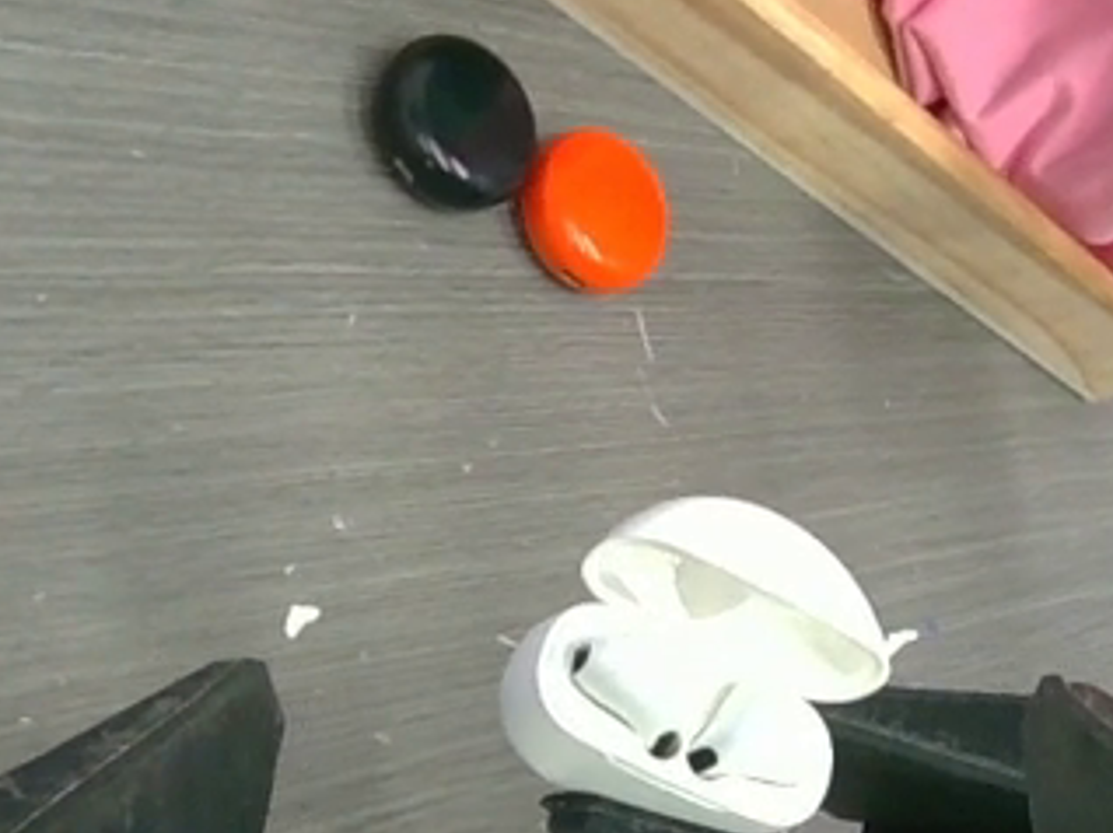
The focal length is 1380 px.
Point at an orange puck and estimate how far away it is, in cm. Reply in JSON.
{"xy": [589, 204], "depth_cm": 40.3}
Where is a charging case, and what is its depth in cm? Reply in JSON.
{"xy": [722, 589], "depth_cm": 18.8}
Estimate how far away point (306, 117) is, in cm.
36.2
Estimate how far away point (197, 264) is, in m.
0.336
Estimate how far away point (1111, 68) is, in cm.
52.9
